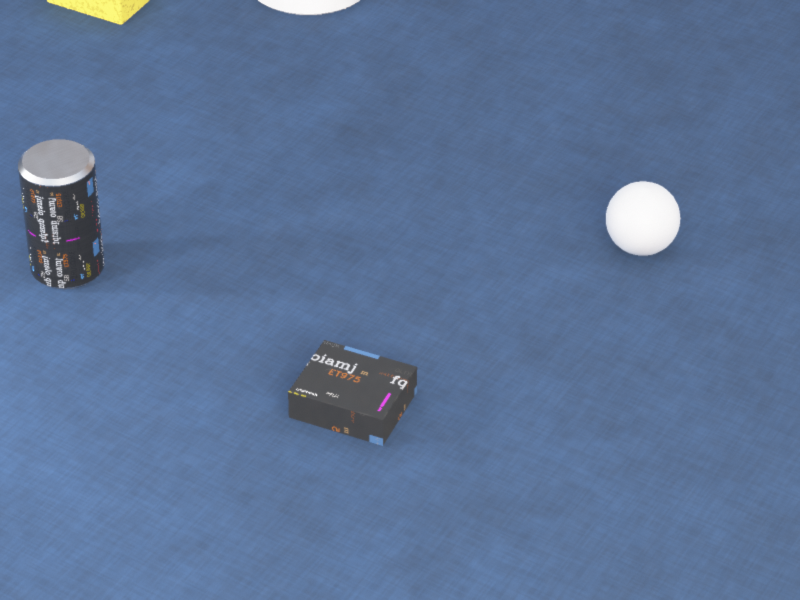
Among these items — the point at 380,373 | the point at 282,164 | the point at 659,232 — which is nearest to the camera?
the point at 380,373

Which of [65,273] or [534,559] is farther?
[65,273]

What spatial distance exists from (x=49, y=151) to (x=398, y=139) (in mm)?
378

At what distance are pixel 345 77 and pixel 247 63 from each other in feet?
0.335

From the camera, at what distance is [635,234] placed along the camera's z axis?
2.046m

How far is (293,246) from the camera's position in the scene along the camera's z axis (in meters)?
2.093

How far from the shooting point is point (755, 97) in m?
2.281

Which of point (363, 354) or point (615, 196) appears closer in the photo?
point (363, 354)

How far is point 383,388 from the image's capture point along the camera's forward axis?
1900 mm

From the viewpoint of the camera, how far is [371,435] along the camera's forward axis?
1.888 m

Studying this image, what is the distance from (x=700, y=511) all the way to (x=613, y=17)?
72.2cm

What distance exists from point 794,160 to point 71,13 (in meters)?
0.760

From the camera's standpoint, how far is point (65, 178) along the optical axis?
1.967m

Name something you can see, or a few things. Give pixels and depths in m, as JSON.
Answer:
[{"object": "ball", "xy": [642, 218], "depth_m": 2.041}, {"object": "box", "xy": [352, 392], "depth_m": 1.896}]

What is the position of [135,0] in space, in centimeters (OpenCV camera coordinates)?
(-27.3, -31.0, 237.8)

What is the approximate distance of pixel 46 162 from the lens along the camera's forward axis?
6.507 ft

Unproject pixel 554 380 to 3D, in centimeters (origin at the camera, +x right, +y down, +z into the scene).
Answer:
(13.1, 6.8, 195.5)

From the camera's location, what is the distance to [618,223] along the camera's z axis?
6.732 ft
